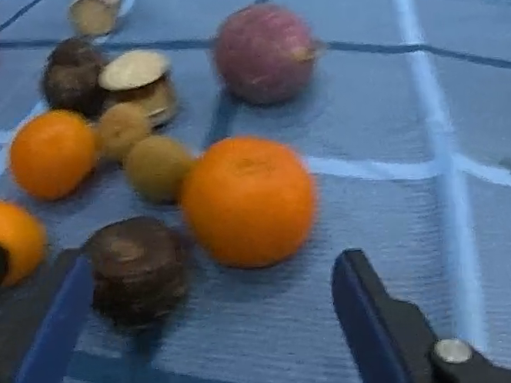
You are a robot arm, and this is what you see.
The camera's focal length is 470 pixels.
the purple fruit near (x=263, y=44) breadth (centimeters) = 4.7
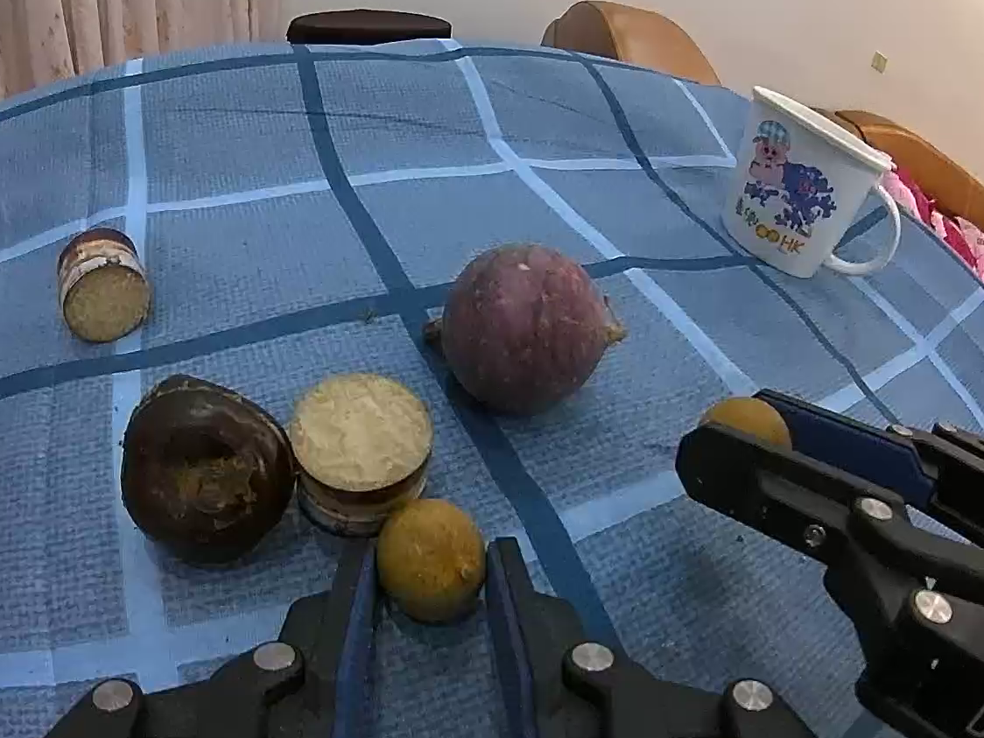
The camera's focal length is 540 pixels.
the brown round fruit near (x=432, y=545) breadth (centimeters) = 2.3
